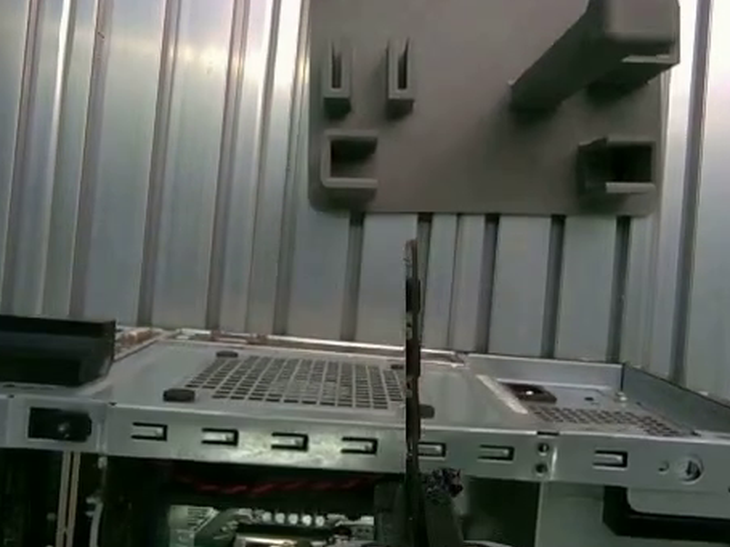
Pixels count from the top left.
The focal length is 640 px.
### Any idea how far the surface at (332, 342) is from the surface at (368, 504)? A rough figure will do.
Looks like 9 centimeters.

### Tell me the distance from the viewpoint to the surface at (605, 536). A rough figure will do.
Around 22 centimeters.

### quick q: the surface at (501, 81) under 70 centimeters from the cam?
yes

